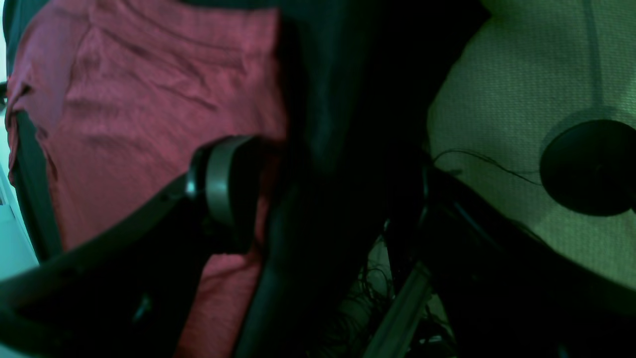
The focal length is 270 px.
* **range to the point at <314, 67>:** 117 millimetres
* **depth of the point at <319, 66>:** 116 millimetres
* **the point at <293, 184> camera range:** 135 millimetres
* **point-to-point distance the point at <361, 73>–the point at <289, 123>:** 39 millimetres
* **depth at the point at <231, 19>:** 127 millimetres
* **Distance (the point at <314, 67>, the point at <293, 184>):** 55 millimetres
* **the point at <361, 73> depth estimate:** 114 millimetres
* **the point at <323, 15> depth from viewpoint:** 109 millimetres
